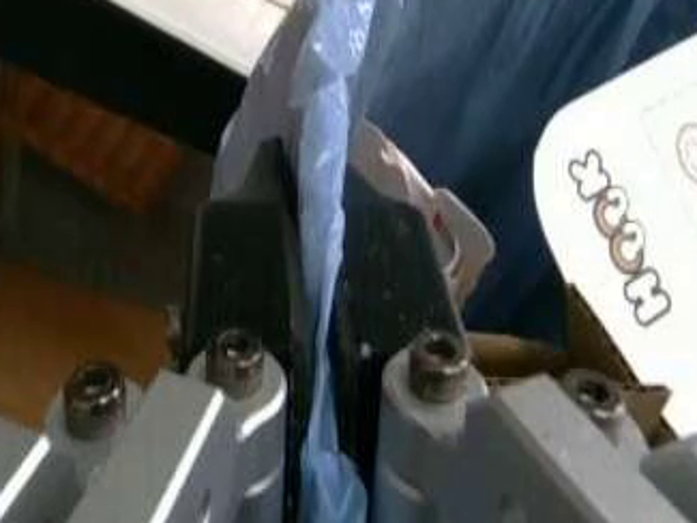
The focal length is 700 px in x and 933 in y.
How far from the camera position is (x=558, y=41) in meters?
0.201

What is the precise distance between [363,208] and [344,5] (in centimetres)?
3.5

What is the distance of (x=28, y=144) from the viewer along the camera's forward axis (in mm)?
1068

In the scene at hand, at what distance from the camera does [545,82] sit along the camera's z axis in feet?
0.681

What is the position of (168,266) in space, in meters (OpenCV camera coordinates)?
(-0.332, 0.009, 1.252)

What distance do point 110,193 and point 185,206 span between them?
0.508 ft

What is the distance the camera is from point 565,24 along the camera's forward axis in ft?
0.653

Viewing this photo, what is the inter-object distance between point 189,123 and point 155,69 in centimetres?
2.9

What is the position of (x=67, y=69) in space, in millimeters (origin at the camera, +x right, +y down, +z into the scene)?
(-120, -61, 281)

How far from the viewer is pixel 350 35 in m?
0.135

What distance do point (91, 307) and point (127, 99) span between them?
3.117 ft

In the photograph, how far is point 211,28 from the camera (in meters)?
0.303

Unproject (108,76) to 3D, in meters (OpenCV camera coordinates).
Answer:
(-0.104, -0.060, 0.288)

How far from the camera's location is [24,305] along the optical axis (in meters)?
1.077

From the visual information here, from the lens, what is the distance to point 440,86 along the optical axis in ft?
0.638

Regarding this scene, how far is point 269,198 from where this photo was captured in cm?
12.1
